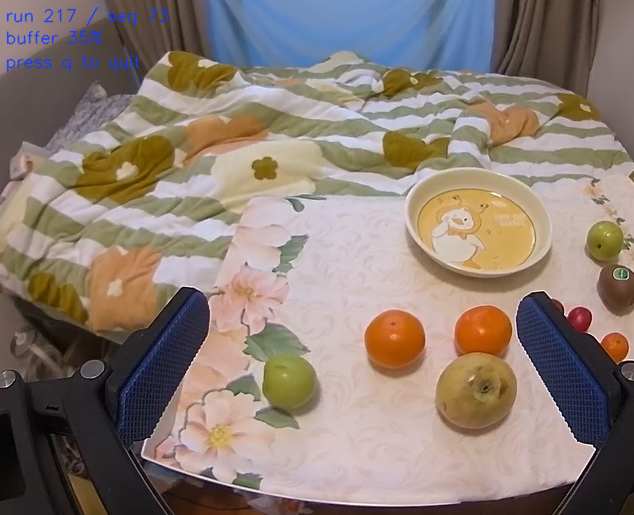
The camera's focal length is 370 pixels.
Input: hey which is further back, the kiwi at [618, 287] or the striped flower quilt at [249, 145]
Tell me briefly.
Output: The striped flower quilt is the farther one.
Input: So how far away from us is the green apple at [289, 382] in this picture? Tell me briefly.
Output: It's roughly 315 millimetres from the lens.
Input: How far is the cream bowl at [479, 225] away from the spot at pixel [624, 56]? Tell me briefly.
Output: My estimate is 1155 millimetres.
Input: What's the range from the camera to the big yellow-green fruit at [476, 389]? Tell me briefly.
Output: Around 272 millimetres.
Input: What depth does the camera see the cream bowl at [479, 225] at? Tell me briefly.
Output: Approximately 457 millimetres.
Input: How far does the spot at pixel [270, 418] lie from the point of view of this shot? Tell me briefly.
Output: It's roughly 335 millimetres from the lens.
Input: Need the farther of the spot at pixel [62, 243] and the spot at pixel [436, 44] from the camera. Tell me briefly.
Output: The more distant is the spot at pixel [436, 44].
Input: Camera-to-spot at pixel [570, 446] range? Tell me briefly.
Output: About 255 millimetres.
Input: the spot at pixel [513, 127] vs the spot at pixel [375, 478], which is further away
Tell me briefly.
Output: The spot at pixel [513, 127], I'd say.
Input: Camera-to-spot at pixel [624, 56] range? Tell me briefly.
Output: Its depth is about 821 millimetres.
